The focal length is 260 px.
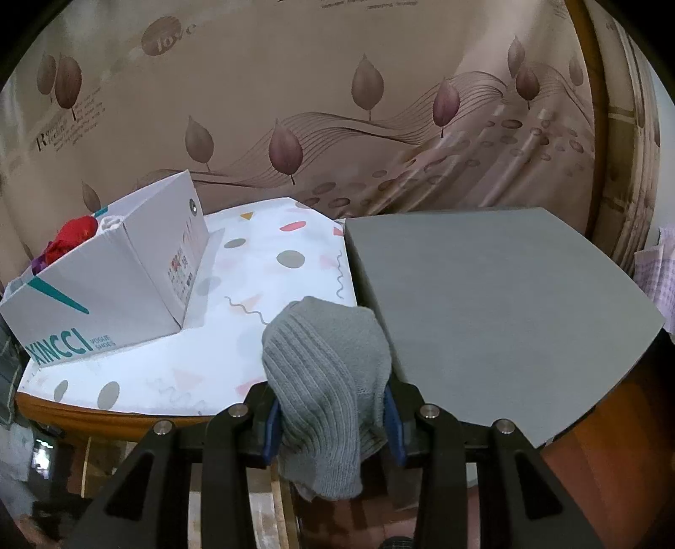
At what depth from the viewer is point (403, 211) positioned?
0.436m

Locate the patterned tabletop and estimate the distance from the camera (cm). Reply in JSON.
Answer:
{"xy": [262, 270], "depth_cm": 26.9}

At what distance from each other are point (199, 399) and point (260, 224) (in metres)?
0.279

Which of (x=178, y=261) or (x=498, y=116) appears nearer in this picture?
(x=178, y=261)

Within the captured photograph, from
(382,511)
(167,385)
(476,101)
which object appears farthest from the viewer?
(382,511)

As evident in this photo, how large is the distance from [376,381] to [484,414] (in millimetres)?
121

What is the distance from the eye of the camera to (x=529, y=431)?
0.425 feet

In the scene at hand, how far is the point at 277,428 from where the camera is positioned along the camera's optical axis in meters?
0.082

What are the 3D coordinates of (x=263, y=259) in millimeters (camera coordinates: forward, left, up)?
(287, 80, 37)

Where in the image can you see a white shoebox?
[106,287]

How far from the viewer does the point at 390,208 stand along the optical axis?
17.08 inches

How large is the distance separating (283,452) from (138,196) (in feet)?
1.355

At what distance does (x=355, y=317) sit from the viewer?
0.116 m

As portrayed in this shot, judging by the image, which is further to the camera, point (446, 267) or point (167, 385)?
point (446, 267)

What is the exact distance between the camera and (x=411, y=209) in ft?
1.441

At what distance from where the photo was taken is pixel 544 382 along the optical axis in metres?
0.155

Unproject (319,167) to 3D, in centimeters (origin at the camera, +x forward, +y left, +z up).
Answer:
(41.7, 2.3, 21.7)

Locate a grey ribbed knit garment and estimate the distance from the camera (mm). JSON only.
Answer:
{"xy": [325, 359], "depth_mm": 96}

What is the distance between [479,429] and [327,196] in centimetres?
46.0

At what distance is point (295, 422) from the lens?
0.088 meters
